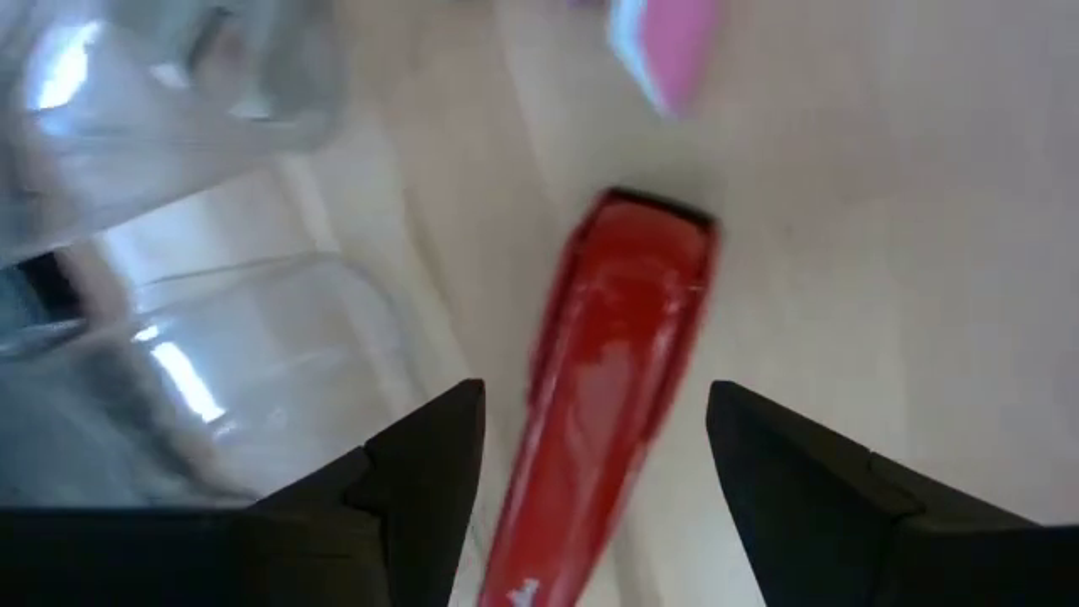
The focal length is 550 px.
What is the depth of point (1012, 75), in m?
0.131
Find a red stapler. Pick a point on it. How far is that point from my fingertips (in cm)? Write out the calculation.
Where the fingertips would meet: at (595, 404), depth ≈ 11.0 cm
Red stapler: at (616, 371), depth ≈ 13.9 cm
Forward = object depth − fingertip depth = 13.9 − 11.0 = 2.9 cm
Right of the fingertips ≈ 0.8 cm
Down from the fingertips ≈ -0.3 cm
Distance = √(forward² + right² + down²) = √(2.9² + 0.8² + (-0.3)²) = 3.0 cm
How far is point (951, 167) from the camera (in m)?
0.141
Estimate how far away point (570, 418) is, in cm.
14.4
